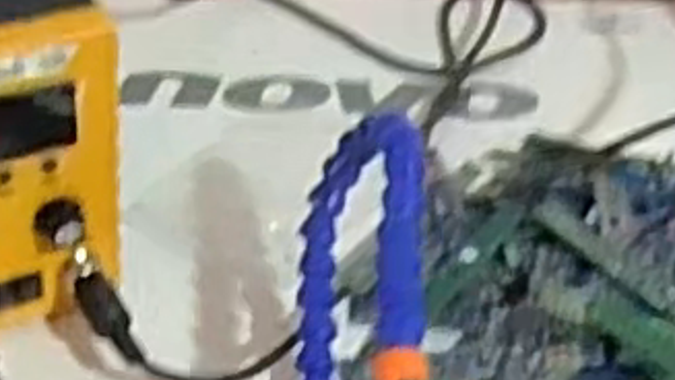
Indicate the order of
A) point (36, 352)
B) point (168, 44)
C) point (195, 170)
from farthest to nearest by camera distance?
point (168, 44)
point (195, 170)
point (36, 352)

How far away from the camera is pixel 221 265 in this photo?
0.553m

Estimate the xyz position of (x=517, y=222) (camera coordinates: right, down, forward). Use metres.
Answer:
(0.076, 0.014, 0.564)

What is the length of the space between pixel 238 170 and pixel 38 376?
16.0 centimetres

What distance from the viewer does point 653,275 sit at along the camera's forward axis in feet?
1.804

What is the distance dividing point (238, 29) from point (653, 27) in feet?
0.747

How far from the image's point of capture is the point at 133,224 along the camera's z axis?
0.568 metres

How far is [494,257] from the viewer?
555 mm

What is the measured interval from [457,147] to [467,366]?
0.146 meters

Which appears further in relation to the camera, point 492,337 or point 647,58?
point 647,58

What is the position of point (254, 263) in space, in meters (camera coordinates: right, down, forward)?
(-0.036, 0.032, 0.555)

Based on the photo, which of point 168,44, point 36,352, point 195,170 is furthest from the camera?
point 168,44

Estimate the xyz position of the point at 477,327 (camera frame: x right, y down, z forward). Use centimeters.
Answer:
(5.7, 5.6, 52.9)

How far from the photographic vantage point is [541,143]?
2.145ft

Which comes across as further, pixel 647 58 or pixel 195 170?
pixel 647 58

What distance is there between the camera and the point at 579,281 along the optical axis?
529 millimetres

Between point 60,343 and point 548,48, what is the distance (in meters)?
0.330

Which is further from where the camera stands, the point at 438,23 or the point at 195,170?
the point at 438,23

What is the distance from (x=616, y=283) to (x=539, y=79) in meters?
0.180

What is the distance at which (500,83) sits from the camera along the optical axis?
68.1cm

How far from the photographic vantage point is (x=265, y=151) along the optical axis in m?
0.620

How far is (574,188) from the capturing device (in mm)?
588

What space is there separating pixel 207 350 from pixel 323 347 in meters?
0.053
